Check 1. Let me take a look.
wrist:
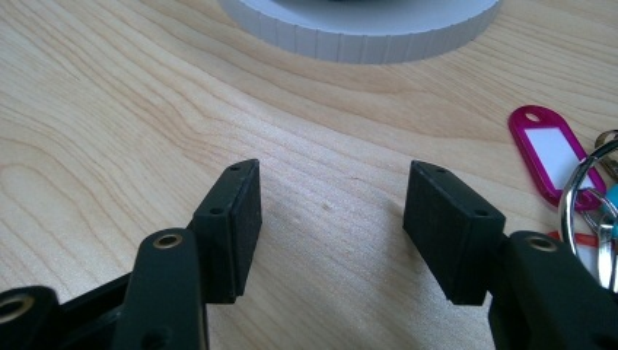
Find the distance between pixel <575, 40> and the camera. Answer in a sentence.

Looking through the camera, pixel <575, 40> is about 15.7 cm away.

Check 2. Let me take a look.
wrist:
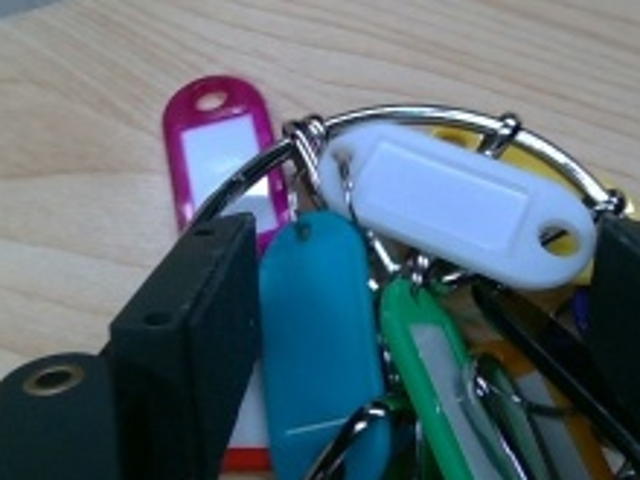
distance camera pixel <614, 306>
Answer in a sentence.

From where the picture was taken, pixel <614, 306> is about 8.2 cm away.

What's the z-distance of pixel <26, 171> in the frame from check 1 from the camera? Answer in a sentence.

The distance between the camera and pixel <26, 171> in the frame from check 1 comes out to 11.8 cm.

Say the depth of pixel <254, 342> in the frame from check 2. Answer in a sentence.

The z-distance from the camera to pixel <254, 342> in the frame from check 2 is 9.6 cm.

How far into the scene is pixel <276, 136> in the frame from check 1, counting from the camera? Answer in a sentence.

The estimated depth of pixel <276, 136> in the frame from check 1 from the camera is 12.6 cm.

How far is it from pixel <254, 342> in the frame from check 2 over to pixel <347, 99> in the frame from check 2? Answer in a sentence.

In the real scene, pixel <254, 342> in the frame from check 2 and pixel <347, 99> in the frame from check 2 are separated by 6.4 cm, point to point.

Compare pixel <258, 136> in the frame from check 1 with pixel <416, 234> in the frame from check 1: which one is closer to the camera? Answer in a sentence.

Of pixel <258, 136> in the frame from check 1 and pixel <416, 234> in the frame from check 1, the camera is closer to pixel <416, 234> in the frame from check 1.

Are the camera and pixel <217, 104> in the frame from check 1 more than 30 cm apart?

no

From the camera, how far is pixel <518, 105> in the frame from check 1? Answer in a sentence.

Relative to the camera, pixel <518, 105> in the frame from check 1 sits at a depth of 13.5 cm.

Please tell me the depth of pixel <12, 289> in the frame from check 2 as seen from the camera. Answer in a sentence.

The distance from the camera to pixel <12, 289> in the frame from check 2 is 12.1 cm.

